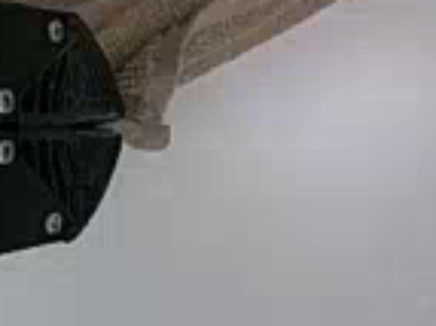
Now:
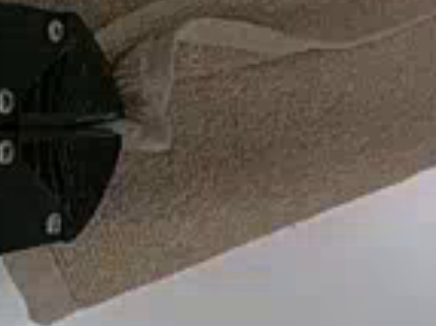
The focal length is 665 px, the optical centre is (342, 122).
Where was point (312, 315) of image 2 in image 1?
[187, 141]
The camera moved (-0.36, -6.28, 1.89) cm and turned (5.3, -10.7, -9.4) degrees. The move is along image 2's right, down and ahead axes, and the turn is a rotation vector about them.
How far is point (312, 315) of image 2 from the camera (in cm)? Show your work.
Match in image 1: (187, 141)
Lens distortion: small
With the camera's turn undone = (187, 141) rotated by (-5.3, 10.7, 9.4) degrees = (307, 186)
Disparity in y = 186 − 315 = -129 px
Pixels from centre = 186 − 122 = 64 px
Depth = (focal length × move down − pixels from centre × move ahead) ÷ disparity = (665 × (-6.28) − 64 × 1.89) ÷ (-129) = (-4176.2 − 120.96) ÷ (-129) = -4297.16 ÷ (-129) = 33.3 cm
